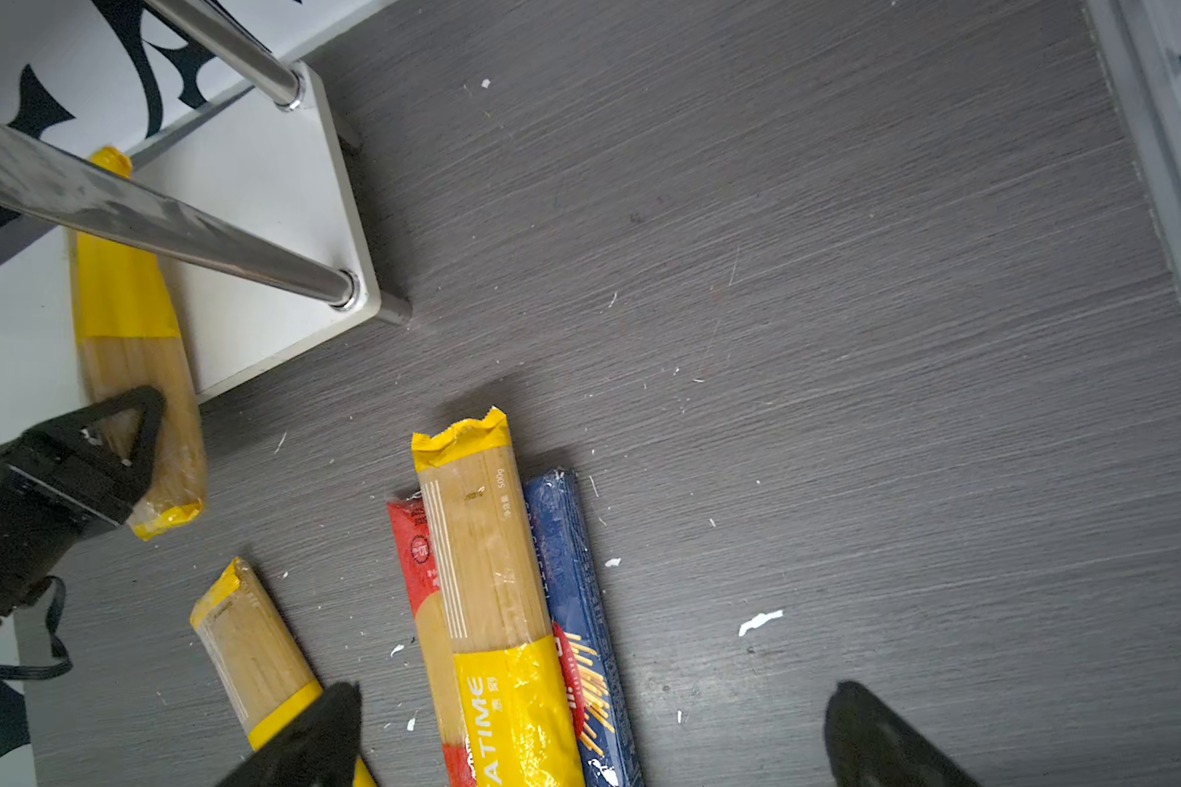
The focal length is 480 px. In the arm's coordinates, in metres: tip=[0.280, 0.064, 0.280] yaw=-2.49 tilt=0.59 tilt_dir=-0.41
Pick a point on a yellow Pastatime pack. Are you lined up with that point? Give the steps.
Yellow Pastatime pack: pixel (516, 710)
Where the gripper would land: (723, 519)
Offset right in the picture ≈ -0.134 m
Offset up in the picture ≈ -0.121 m
Picture right, in the arm's axes = (cos(yaw), sin(yaw)) = (cos(-2.49), sin(-2.49)) = (-0.795, -0.606)
Picture up, in the arm's axes = (-sin(yaw), cos(yaw)) = (0.606, -0.795)
Move = offset right * picture right + offset up * picture up = -0.134 * (-0.795, -0.606) + (-0.121) * (0.606, -0.795) = (0.033, 0.177) m
Goal = tip + move = (0.280, 0.064) + (0.033, 0.177) = (0.313, 0.241) m
Length of the move = sqrt(0.033^2 + 0.177^2) = 0.180 m
Lined up (within 0.02 m)? 0.180 >= 0.02, so no
